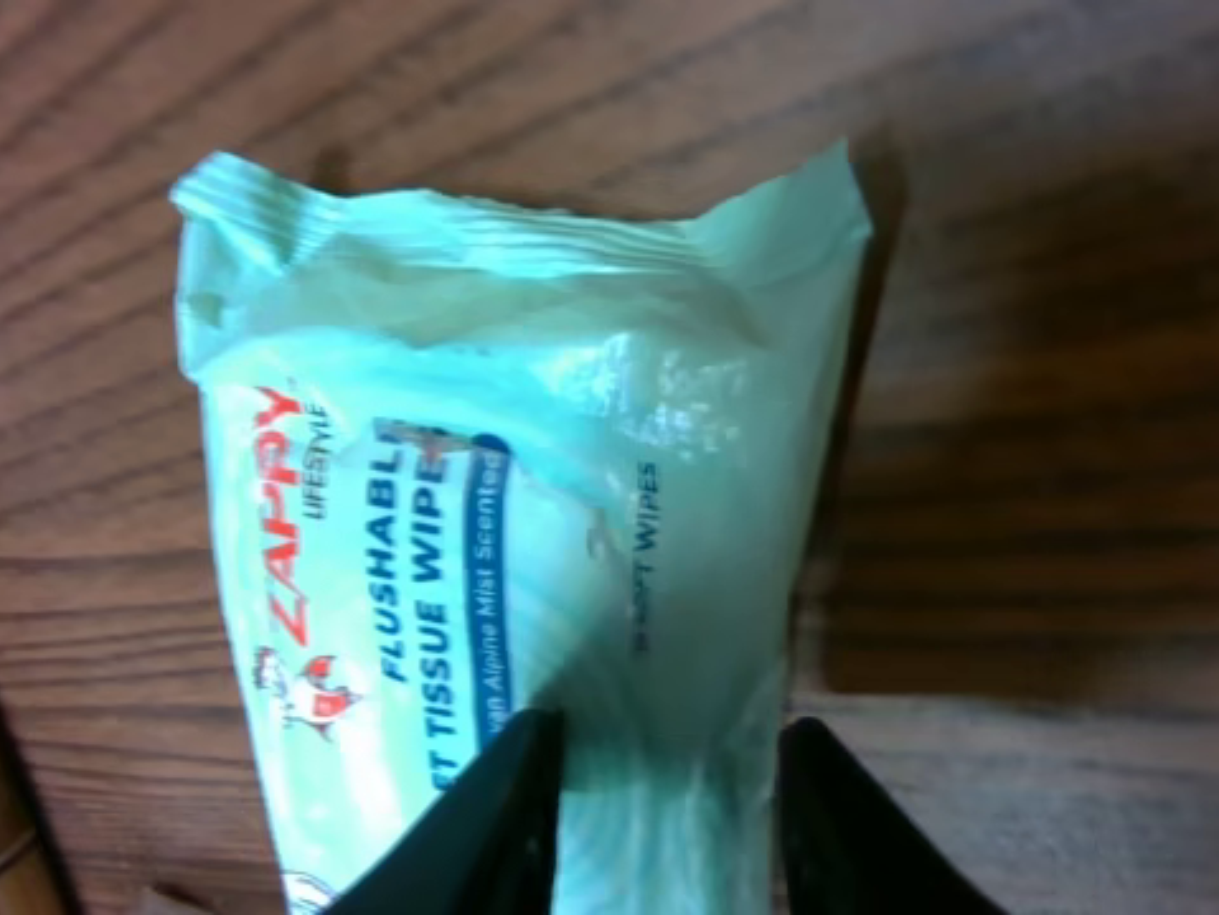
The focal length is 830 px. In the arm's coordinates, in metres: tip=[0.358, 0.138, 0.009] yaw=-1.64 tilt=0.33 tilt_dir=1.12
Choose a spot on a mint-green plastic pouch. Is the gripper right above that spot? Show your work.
Mint-green plastic pouch: pixel (519, 390)
Where the gripper would land: (681, 748)
Offset right in the picture ≈ -0.019 m
Offset up in the picture ≈ 0.041 m
Picture right, in the arm's axes = (cos(yaw), sin(yaw)) = (cos(-1.64), sin(-1.64)) = (-0.069, -0.998)
Picture up, in the arm's axes = (-sin(yaw), cos(yaw)) = (0.998, -0.069)
Move = offset right × picture right + offset up × picture up = -0.019 × (-0.069, -0.998) + 0.041 × (0.998, -0.069) = (0.042, 0.016) m
New position = tip + move = (0.358, 0.138) + (0.042, 0.016) = (0.400, 0.154) m
Length of the move = √(0.042² + 0.016²) = 0.045 m
Lined up (within 0.02 m)? 0.045 ≥ 0.02, so no
